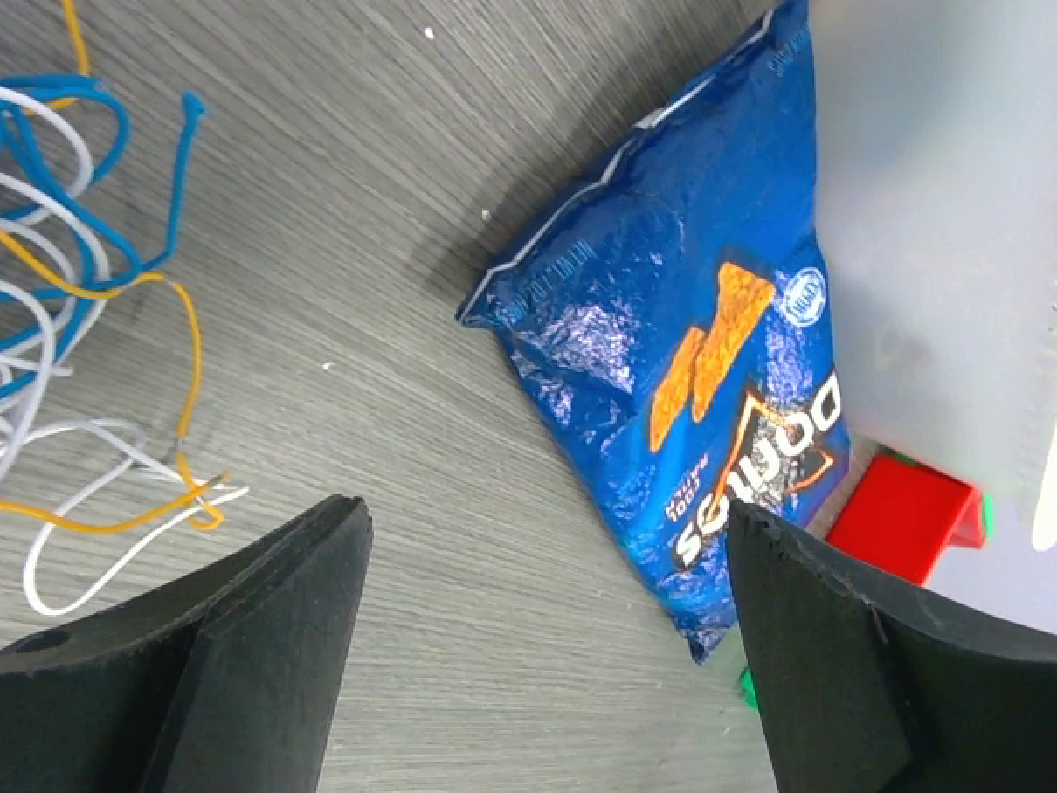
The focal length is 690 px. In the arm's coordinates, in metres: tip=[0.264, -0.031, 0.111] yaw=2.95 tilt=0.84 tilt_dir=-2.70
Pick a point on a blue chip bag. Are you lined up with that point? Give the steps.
Blue chip bag: pixel (657, 315)
Where the gripper would land, going straight down: (337, 385)
Gap right in the picture ≈ 0.105 m
Gap up in the picture ≈ 0.012 m
Picture right, in the arm's axes = (cos(yaw), sin(yaw)) = (cos(2.95), sin(2.95)) = (-0.982, 0.190)
Picture up, in the arm's axes = (-sin(yaw), cos(yaw)) = (-0.190, -0.982)
Move = gap right × picture right + gap up × picture up = 0.105 × (-0.982, 0.190) + 0.012 × (-0.190, -0.982) = (-0.105, 0.008) m
New position = tip + move = (0.264, -0.031) + (-0.105, 0.008) = (0.159, -0.023) m
Distance to move = √((-0.105)² + 0.008²) = 0.105 m
Lined up (within 0.02 m)? 0.105 ≥ 0.02, so no
